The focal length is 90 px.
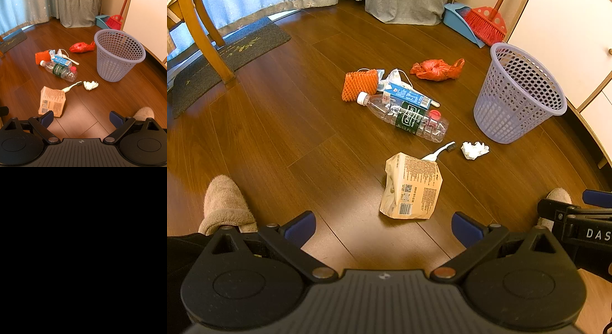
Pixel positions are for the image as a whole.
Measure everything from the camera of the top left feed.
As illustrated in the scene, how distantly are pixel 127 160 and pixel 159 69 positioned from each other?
0.750 m

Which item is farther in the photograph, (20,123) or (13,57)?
(13,57)

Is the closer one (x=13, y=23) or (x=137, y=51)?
(x=137, y=51)

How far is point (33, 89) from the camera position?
0.427 metres

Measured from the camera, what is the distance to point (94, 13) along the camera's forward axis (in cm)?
68.0

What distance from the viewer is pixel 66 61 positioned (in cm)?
46.4

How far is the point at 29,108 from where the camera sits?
14.86 inches

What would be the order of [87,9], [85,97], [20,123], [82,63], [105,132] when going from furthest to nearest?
[87,9], [82,63], [85,97], [105,132], [20,123]

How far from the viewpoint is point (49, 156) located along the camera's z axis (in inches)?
1.39

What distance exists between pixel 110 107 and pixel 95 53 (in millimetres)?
345

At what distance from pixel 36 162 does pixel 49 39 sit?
77.3 cm

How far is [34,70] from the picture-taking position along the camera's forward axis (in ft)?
1.603

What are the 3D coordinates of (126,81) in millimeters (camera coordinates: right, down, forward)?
(234, -14, 464)

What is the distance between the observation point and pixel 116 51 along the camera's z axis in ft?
1.478

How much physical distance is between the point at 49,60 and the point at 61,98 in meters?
0.238

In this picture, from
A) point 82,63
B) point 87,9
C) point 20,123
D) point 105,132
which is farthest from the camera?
point 87,9

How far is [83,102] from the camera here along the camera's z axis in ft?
1.367

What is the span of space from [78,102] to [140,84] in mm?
363

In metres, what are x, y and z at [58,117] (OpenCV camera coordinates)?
(-0.109, 0.148, 0.375)

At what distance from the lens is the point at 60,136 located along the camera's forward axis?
33.2 cm

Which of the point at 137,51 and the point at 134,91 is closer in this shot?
the point at 137,51

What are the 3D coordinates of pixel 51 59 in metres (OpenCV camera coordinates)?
(-0.170, -0.128, 0.469)

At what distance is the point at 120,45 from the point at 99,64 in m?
0.162
